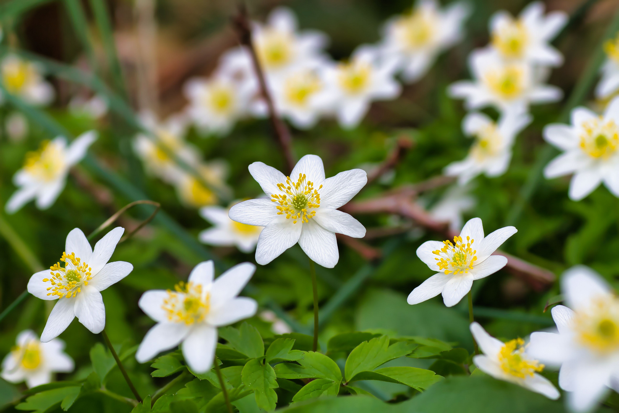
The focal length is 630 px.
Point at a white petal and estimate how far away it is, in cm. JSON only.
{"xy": [161, 339], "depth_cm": 15.4}
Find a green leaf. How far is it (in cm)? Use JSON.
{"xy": [374, 355], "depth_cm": 16.9}
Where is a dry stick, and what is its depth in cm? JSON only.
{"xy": [264, 90], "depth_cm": 28.6}
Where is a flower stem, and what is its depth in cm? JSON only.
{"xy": [316, 303], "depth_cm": 17.2}
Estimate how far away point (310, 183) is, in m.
0.18
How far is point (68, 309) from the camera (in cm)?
17.0
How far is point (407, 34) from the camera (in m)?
0.40
